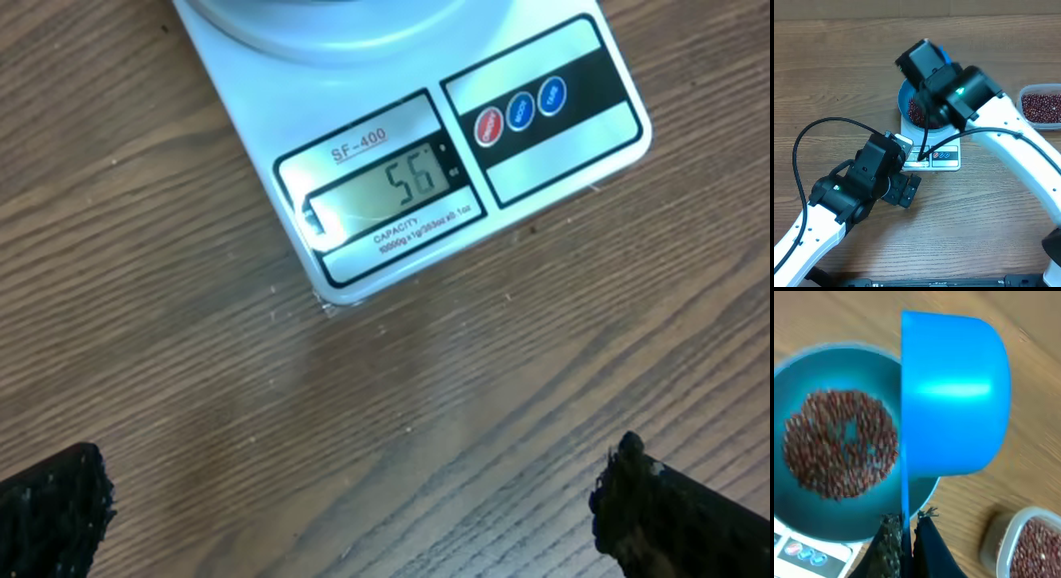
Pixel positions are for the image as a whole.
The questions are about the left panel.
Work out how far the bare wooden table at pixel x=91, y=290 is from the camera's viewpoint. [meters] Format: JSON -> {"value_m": 0.21}
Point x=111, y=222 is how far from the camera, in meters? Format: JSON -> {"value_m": 0.21}
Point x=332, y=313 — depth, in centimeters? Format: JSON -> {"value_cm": 22}
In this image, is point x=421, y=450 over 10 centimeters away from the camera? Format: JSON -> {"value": true}
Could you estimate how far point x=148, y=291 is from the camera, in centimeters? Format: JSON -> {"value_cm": 21}
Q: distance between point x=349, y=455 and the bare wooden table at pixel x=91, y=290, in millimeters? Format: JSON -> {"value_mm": 127}
